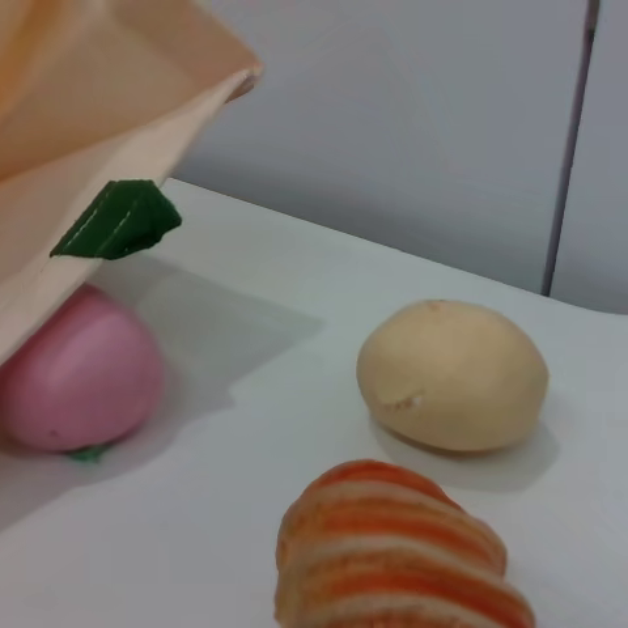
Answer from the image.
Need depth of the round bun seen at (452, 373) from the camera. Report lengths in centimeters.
26.2 centimeters
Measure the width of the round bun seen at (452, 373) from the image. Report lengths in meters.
0.062 meters
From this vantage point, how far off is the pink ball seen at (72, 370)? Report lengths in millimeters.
267 millimeters
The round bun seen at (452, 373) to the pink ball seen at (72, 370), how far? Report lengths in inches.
5.0 inches
